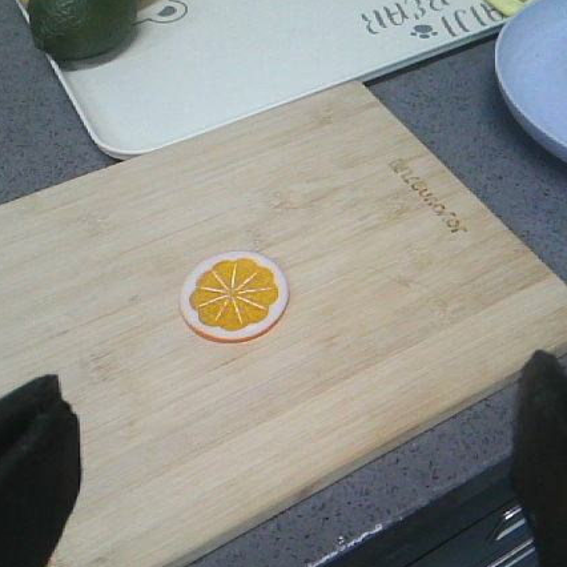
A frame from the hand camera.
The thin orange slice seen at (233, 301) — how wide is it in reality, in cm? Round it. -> approx. 6 cm
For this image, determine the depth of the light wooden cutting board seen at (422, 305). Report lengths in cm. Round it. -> approx. 34 cm
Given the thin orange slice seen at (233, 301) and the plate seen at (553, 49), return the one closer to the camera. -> the thin orange slice
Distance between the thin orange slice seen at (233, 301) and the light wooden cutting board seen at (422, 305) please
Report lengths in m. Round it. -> approx. 0.10 m
